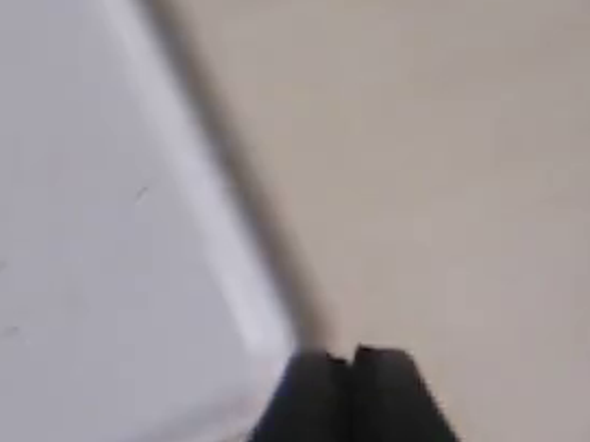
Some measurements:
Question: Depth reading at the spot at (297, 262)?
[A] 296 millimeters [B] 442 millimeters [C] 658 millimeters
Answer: B

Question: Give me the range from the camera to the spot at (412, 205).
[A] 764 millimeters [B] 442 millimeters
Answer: B

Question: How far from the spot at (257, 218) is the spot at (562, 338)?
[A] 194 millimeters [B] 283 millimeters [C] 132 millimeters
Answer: C

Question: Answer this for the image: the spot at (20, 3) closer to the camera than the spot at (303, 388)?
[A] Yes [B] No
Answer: B

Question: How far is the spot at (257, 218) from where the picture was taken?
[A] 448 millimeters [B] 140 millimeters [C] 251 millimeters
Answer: A

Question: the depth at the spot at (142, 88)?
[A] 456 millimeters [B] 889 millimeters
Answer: A

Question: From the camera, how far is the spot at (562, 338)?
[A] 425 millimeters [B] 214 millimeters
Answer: A

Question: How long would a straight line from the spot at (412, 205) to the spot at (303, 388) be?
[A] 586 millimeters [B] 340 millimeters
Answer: B

